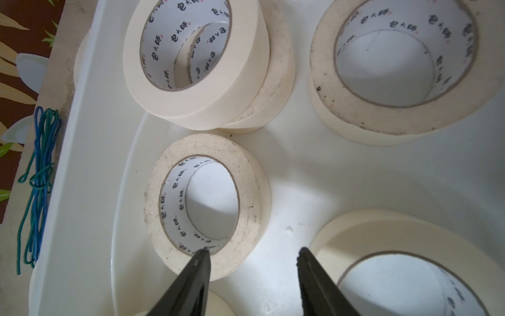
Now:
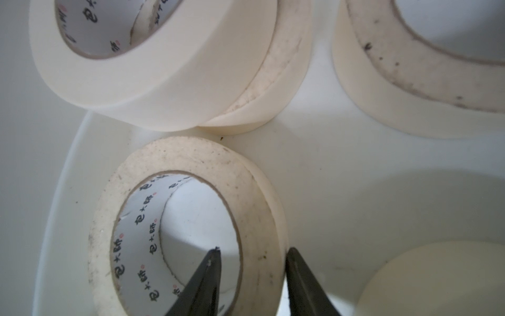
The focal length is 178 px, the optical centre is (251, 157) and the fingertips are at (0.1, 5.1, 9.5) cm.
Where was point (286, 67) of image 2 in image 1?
[272, 96]
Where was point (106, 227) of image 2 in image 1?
[156, 188]
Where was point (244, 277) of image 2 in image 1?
[240, 217]
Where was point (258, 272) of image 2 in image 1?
[248, 214]
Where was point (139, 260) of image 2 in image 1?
[173, 212]
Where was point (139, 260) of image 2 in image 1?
[174, 212]
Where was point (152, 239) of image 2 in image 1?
[181, 200]
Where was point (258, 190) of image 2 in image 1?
[251, 168]
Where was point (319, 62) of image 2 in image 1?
[299, 89]
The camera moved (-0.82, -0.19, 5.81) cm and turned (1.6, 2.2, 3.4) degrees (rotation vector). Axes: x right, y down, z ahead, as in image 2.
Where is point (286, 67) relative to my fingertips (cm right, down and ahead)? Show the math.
Match in image 1: (272, 96)
Lens distortion: small
Without the rotation = (272, 96) rotated by (-1.6, -2.2, -3.4) degrees = (261, 101)
Disparity in y = 101 − 67 = 34 px
Pixels from centre = 101 − 157 = -56 px
Depth = (focal length × move down − pixels from centre × move ahead) / disparity = (178 × (-0.19) − (-56) × 5.81) / 34 = (-33.82 − (-325.36)) / 34 = 291.54 / 34 = 8.6 cm
Right of the camera ≈ 1.7 cm
Down from the camera ≈ -4.1 cm
From the fingertips = (right, down, depth) − fingertips = (1.7, -4.1, 8.6) − (0.1, 5.1, 9.5) = (1.6, -9.2, -0.9) cm
Between the fingers? no
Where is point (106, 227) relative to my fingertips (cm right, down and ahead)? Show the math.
Match in image 1: (156, 188)
Lens distortion: small
Without the rotation = (156, 188) rotated by (-1.6, -2.2, -3.4) degrees = (149, 200)
Disparity in x = 149 − 106 = 43 px
Pixels from centre = 149 − 251 = -102 px
Depth = (focal length × move right − pixels from centre × move ahead) / disparity = (178 × (-0.82) − (-102) × 5.81) / 43 = (-145.96 − (-592.62)) / 43 = 446.66 / 43 = 10.4 cm
Right of the camera ≈ -8.5 cm
Down from the camera ≈ 3.8 cm
From the fingertips = (right, down, depth) − fingertips = (-8.5, 3.8, 10.4) − (0.1, 5.1, 9.5) = (-8.6, -1.3, 0.9) cm
Between the fingers? no
